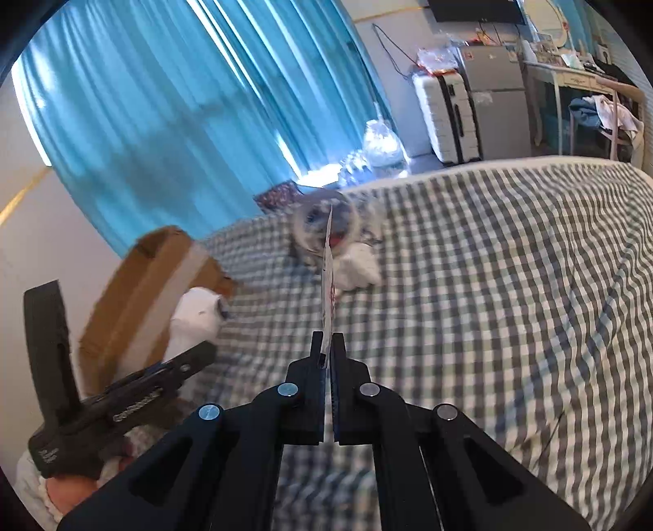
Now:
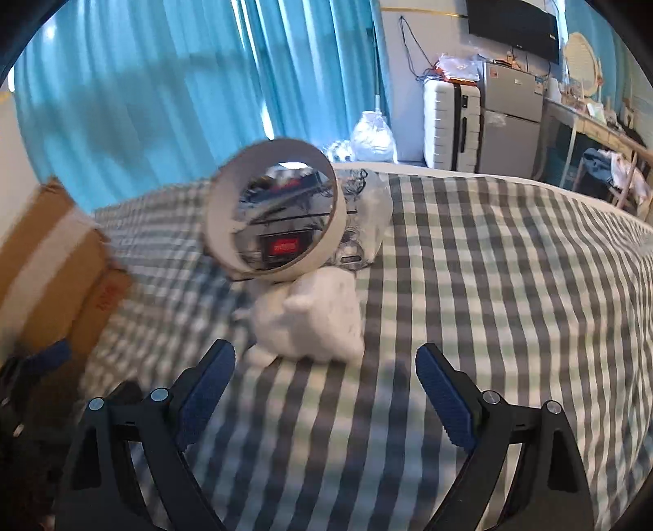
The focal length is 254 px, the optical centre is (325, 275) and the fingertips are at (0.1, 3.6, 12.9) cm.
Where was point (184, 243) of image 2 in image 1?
[270, 254]
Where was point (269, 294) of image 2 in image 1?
[331, 262]
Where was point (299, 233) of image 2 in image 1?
[339, 233]
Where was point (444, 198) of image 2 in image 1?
[413, 197]
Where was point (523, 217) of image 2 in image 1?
[463, 193]
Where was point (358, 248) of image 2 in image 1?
[371, 235]
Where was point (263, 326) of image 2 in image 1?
[333, 275]
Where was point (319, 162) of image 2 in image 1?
[337, 194]
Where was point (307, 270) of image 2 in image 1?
[347, 245]
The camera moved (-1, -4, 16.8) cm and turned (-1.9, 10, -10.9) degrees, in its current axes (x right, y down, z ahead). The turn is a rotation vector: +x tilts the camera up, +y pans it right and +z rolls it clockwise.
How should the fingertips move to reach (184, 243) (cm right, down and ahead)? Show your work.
In image 1: (270, 254)
Lens distortion: too large to triangulate
Depth by eye ≈ 22.3 cm
Right of the camera ≈ -14.0 cm
Down from the camera ≈ -3.2 cm
Offset = (right, down, depth) - fingertips = (-14.0, -3.2, 22.3) - (0.1, 3.6, 12.9) = (-14.1, -6.8, 9.4) cm
Would closing now pinch that exact spot? no
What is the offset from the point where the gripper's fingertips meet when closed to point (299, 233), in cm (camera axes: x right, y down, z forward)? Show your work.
In image 1: (339, 233)
Lens distortion: small
With the camera's turn undone = (339, 233) rotated by (1.9, -10, 10.9) degrees = (303, 223)
Parallax in y = 223 - 233 = -10 px
Pixels from centre = 223 - 275 = -52 px
Depth = (focal length × move down - pixels from centre × move ahead) / parallax = (254 × (-4) - (-52) × 16.8) / (-10) = (-1016 - (-873.6)) / (-10) = -142.4 / (-10) = 14.2 cm
Right of the camera = (x - centre x) × depth / focal length = (299 - 325) × 14.2 / 254 = -1.5 cm
Down from the camera = (y - centre y) × depth / focal length = (233 - 275) × 14.2 / 254 = -2.3 cm
Offset = (right, down, depth) - fingertips = (-1.5, -2.3, 14.2) - (0.1, 3.6, 12.9) = (-1.6, -5.9, 1.3) cm
Would closing now pinch that exact spot? no
